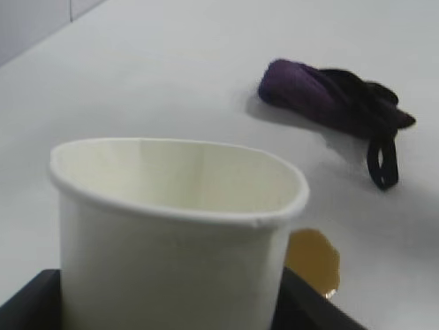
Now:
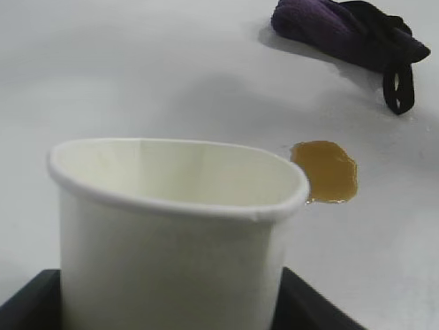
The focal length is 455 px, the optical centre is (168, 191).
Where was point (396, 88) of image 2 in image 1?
[380, 165]
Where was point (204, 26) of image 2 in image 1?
[193, 98]
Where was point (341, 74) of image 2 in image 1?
[328, 146]
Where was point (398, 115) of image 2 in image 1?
[383, 190]
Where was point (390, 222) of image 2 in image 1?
[373, 319]
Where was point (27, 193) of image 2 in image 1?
hidden
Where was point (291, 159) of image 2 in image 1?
hidden
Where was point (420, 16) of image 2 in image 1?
[409, 66]
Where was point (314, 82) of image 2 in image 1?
[300, 157]
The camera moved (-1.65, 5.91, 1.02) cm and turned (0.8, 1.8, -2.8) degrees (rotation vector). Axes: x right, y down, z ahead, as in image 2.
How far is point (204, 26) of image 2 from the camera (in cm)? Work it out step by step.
In image 1: (193, 98)
Lens distortion: small
With the camera's turn undone = (193, 98) rotated by (-0.8, -1.8, 2.8) degrees = (183, 106)
Disparity in y = 106 - 26 = 80 px
Pixels from centre = 106 - 191 = -85 px
Depth = (focal length * move down - pixels from centre * move ahead) / disparity = (455 * 5.91 - (-85) * 1.02) / 80 = (2689.05 - (-86.7)) / 80 = 2775.75 / 80 = 34.7 cm
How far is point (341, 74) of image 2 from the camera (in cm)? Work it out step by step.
In image 1: (328, 146)
Lens distortion: small
With the camera's turn undone = (328, 146) rotated by (-0.8, -1.8, 2.8) degrees = (314, 160)
Disparity in y = 160 - 74 = 86 px
Pixels from centre = 160 - 191 = -31 px
Depth = (focal length * move down - pixels from centre * move ahead) / disparity = (455 * 5.91 - (-31) * 1.02) / 86 = (2689.05 - (-31.62)) / 86 = 2720.67 / 86 = 31.6 cm
